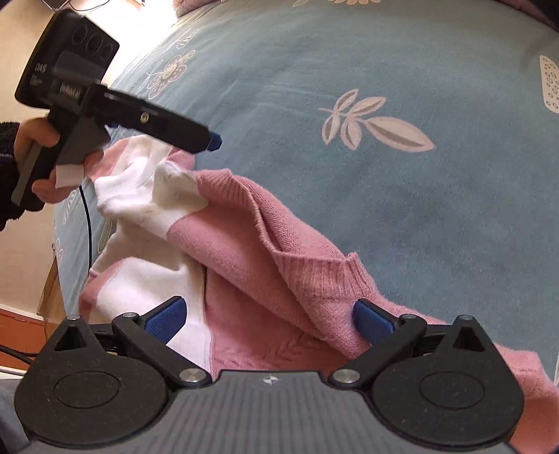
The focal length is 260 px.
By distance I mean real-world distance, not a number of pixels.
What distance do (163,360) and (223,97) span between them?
0.377 metres

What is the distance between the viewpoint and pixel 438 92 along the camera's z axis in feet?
0.637

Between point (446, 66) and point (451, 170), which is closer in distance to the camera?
point (451, 170)

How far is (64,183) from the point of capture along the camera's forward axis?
165mm

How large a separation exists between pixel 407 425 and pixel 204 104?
42.9 centimetres

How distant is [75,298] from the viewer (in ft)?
1.192

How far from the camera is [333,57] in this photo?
27.8 centimetres

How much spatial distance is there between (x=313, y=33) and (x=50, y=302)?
2.368 m

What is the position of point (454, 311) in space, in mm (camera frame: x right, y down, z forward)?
(122, 47, 140)

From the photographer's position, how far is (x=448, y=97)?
0.187 metres

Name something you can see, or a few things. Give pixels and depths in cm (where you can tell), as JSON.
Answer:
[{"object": "blue bedsheet", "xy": [437, 217], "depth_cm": 16.6}, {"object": "floor", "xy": [21, 272]}]

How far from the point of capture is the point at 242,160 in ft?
0.903

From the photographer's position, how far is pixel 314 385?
0.184ft

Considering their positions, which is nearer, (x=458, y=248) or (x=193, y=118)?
(x=458, y=248)

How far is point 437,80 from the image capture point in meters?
0.199

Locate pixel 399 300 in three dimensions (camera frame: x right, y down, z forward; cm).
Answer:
(8.7, 4.0, 16.1)

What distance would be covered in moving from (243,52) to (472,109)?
39.1 cm

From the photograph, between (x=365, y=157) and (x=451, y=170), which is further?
(x=365, y=157)
